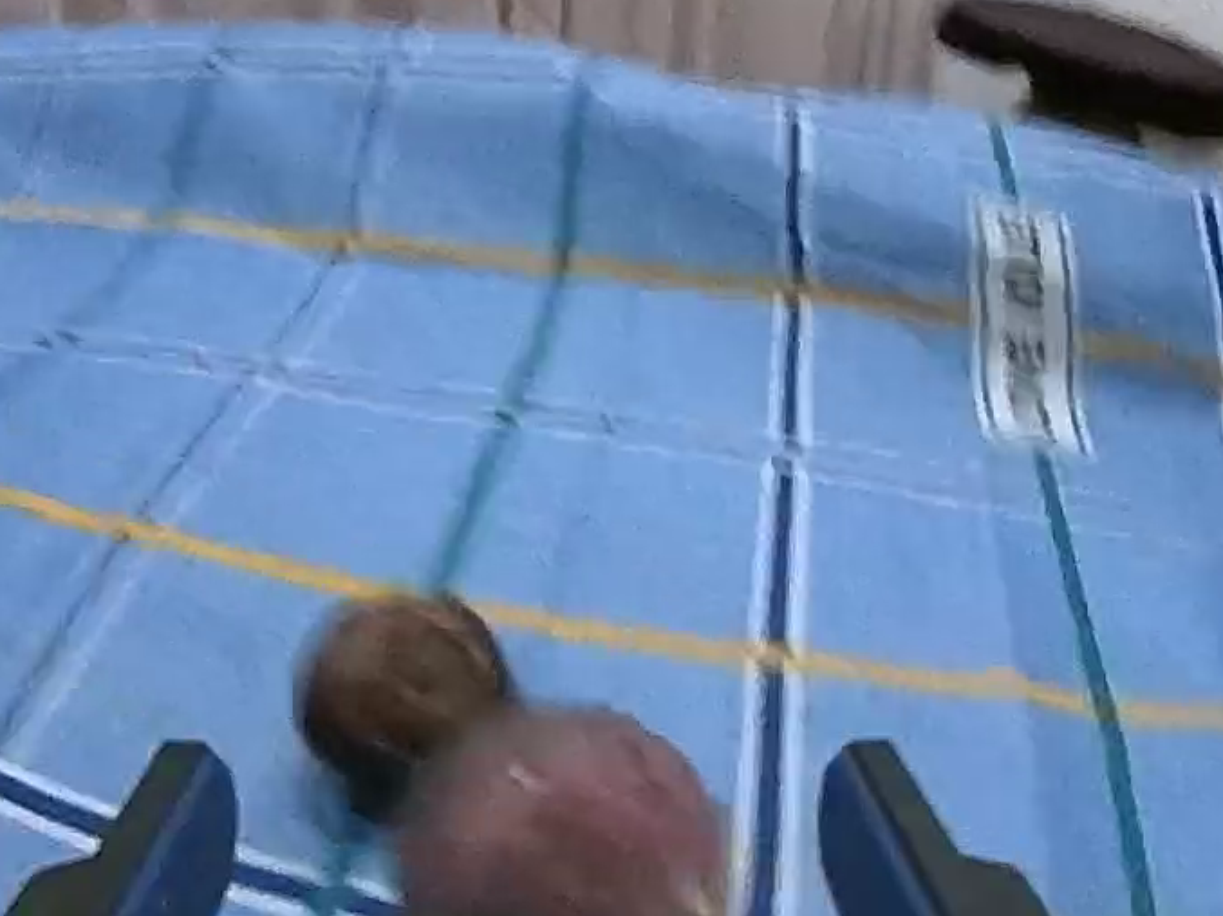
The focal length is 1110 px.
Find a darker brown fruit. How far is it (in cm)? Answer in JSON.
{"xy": [401, 691], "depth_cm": 19.4}
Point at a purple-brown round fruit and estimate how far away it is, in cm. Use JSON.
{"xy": [564, 898], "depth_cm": 14.5}
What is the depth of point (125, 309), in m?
0.36
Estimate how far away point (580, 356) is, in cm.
33.2
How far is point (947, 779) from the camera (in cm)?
20.1
